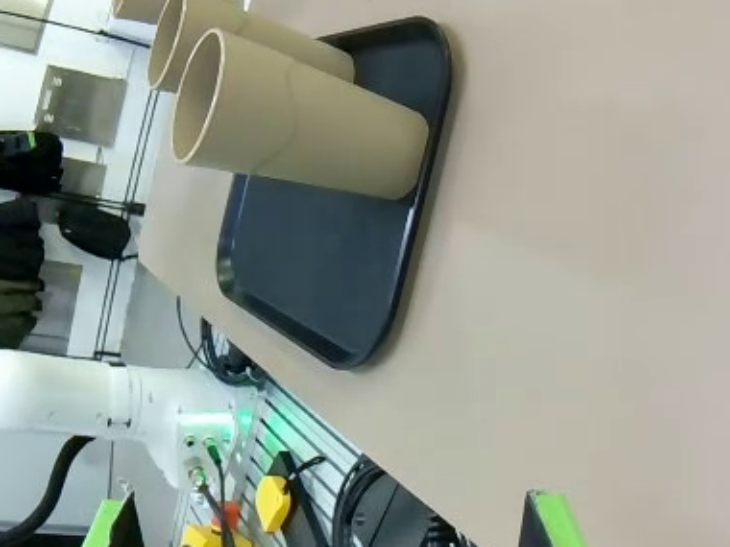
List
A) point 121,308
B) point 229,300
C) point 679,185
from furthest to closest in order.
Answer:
point 121,308, point 229,300, point 679,185

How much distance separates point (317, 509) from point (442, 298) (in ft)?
1.46

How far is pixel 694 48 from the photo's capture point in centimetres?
30.5

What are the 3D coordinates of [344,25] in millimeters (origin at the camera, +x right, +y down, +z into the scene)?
(-16, -228, 614)

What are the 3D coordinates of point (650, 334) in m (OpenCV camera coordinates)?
(0.134, 0.027, 0.308)

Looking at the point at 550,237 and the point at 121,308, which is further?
the point at 121,308

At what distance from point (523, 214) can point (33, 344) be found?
4.33 meters

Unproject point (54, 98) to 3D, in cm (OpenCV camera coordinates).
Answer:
(-187.0, -109.5, 388.0)

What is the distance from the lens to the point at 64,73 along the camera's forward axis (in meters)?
3.88

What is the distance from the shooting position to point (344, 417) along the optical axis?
1.666 ft

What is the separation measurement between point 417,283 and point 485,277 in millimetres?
63

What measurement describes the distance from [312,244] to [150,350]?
346.4cm

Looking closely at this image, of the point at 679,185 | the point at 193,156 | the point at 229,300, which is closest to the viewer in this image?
the point at 679,185

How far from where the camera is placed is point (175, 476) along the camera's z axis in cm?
97.5

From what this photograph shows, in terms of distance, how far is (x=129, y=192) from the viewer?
4.24 meters

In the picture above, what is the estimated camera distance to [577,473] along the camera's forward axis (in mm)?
328

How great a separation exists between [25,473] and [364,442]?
171.73 inches

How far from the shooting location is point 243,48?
15.33 inches

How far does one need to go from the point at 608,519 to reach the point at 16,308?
402.4 cm

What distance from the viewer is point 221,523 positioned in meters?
0.89

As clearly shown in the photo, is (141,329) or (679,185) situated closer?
(679,185)

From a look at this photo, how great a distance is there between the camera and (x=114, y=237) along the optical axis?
404.7 cm

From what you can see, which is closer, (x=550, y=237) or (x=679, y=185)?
(x=679, y=185)
